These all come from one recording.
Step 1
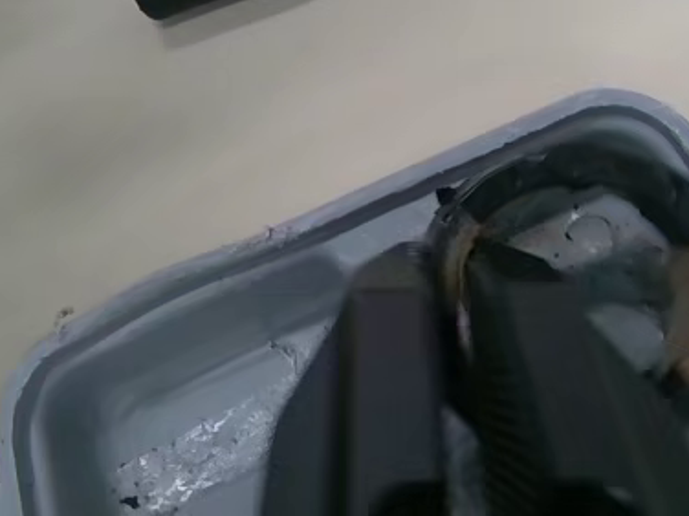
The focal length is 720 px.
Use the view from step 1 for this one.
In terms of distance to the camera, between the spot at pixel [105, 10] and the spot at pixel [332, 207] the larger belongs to the spot at pixel [105, 10].
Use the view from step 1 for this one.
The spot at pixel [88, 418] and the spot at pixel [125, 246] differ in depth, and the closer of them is the spot at pixel [88, 418].
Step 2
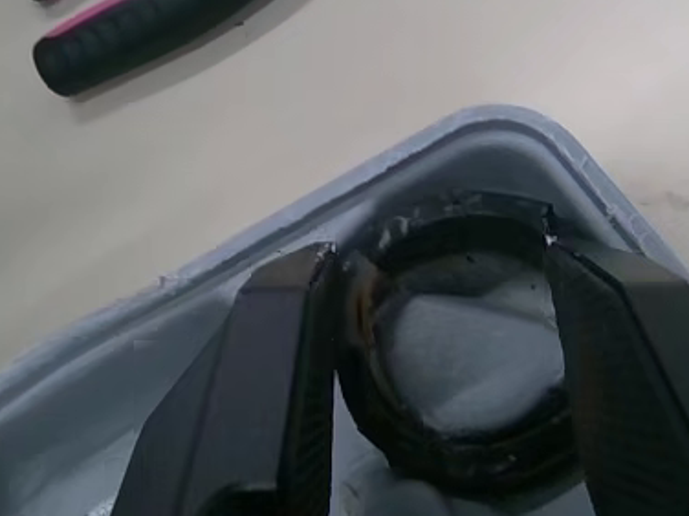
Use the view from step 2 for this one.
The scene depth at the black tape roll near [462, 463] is 104 mm.
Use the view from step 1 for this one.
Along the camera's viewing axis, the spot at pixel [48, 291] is 154 mm out.
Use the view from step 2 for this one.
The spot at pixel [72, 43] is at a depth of 157 mm.
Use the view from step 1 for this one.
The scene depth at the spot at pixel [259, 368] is 131 mm.
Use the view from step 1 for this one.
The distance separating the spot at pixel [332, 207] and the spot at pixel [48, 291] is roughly 72 mm.
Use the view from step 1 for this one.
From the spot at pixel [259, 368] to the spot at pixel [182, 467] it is 21 mm.
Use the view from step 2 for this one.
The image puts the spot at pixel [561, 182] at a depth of 114 mm.
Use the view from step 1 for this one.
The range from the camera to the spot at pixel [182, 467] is 130 mm.
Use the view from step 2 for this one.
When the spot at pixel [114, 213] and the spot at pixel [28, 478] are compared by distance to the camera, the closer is the spot at pixel [28, 478].
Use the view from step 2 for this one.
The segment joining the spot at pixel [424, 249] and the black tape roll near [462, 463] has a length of 33 mm.
